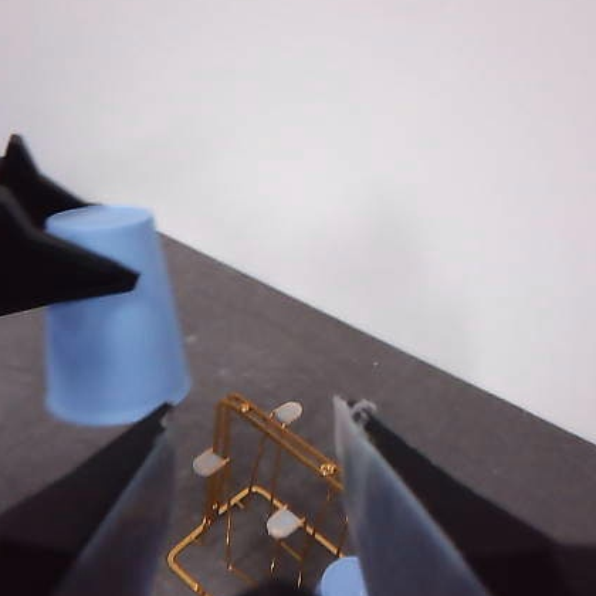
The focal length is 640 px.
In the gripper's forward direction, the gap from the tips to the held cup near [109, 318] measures 21.5 cm.
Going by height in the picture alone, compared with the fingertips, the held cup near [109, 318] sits higher.
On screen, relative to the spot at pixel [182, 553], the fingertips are higher.
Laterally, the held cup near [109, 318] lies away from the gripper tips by 8.7 cm left.
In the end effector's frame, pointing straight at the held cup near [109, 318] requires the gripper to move down.
